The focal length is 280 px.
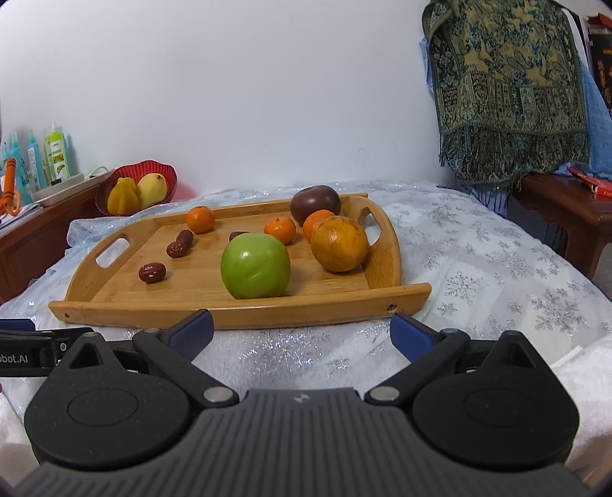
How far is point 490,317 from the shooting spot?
0.645ft

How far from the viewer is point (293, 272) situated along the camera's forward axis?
278 millimetres

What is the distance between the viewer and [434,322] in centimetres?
20.4

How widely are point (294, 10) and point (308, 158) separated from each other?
41.7 cm

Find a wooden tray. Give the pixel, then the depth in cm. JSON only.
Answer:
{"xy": [237, 310], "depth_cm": 20.7}

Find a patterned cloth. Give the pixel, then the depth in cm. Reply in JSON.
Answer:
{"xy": [505, 92], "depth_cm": 52.2}

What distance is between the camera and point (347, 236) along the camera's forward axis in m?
0.244

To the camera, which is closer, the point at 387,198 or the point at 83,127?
the point at 387,198

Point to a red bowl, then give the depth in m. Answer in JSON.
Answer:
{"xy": [136, 187], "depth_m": 0.553}

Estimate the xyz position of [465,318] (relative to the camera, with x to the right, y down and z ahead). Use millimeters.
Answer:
(133, 61, 201)

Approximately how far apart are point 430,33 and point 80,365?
83.1 cm

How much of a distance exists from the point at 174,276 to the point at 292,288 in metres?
0.138

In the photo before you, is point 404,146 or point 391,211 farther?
point 404,146

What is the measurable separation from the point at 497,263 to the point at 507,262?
1.5 cm

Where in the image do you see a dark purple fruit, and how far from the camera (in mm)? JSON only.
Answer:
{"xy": [314, 200], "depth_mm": 351}

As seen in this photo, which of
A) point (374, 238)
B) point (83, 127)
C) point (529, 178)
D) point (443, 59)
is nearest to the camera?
point (374, 238)

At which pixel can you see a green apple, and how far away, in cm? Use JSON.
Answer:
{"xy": [255, 266], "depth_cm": 21.1}

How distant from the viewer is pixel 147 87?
627 mm

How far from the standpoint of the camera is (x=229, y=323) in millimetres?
214

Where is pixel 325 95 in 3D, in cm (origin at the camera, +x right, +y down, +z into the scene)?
(5.7, -37.9, 65.6)

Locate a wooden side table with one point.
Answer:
[566,207]

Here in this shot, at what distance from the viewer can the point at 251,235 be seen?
9.01 inches

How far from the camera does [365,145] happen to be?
0.710 m
